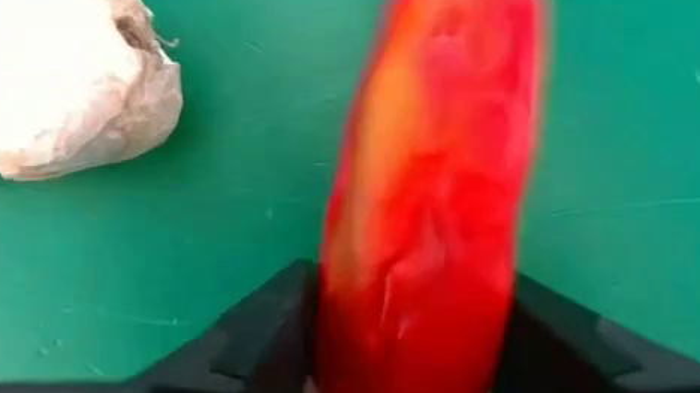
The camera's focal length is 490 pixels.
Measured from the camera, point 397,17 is 3.6 inches away.
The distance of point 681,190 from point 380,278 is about 3.3 inches.
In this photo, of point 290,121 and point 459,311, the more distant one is point 290,121.
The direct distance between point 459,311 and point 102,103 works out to 2.8 inches.
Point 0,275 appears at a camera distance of 4.4 inches.
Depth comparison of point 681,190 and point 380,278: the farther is point 681,190.
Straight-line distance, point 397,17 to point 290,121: 1.5 inches.
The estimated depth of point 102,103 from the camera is 3.2 inches.
